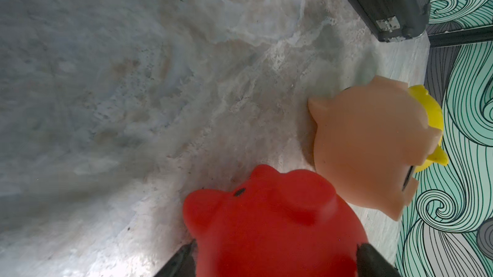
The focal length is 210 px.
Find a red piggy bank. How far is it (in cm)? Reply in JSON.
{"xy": [277, 233], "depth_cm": 9.6}
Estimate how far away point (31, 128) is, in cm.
9.1
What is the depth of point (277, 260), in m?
0.089
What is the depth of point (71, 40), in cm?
9.7
